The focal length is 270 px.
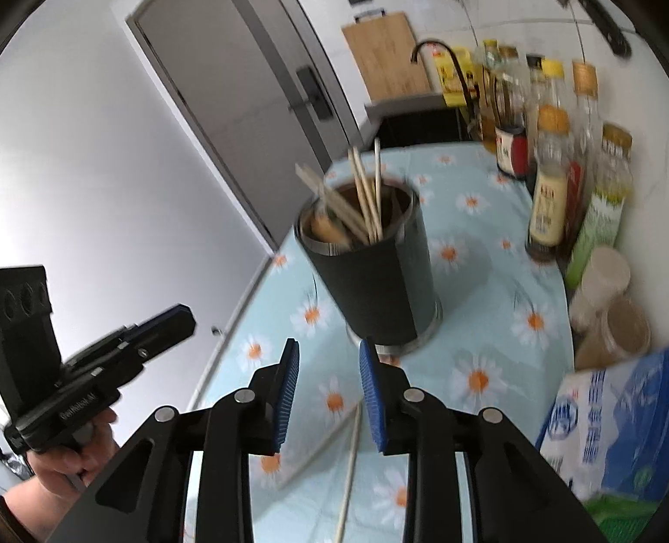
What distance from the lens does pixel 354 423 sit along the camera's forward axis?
24.6 centimetres

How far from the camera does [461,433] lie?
6.3cm

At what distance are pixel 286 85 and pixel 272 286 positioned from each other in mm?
1059

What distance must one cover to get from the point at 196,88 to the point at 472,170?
4.721ft

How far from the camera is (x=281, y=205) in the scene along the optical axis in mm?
1631

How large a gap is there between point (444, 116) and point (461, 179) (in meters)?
0.589

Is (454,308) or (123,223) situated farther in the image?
(123,223)

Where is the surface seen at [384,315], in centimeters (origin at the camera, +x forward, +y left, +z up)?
(23.6, -4.5, -3.9)

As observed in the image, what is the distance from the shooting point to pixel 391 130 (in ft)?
3.068

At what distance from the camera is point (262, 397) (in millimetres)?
78

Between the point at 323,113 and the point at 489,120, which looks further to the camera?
the point at 323,113

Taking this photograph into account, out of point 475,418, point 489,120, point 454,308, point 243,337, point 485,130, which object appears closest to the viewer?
point 475,418

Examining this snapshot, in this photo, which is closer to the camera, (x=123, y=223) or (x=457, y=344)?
(x=457, y=344)

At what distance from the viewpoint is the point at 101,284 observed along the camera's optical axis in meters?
0.928

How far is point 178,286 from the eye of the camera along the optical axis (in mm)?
1357

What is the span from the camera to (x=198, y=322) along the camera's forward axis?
4.853 feet

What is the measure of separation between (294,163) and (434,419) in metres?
1.464

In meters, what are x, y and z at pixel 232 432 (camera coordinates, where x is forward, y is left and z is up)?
(0.060, 0.028, -0.044)

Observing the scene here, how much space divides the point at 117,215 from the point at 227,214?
77.3 cm

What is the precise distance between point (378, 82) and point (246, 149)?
2.726ft

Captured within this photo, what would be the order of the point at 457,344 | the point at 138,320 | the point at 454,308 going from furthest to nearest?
the point at 138,320
the point at 454,308
the point at 457,344

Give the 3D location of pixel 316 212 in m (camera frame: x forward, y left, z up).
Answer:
(0.245, 0.017, 0.055)

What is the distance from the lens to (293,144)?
1265mm
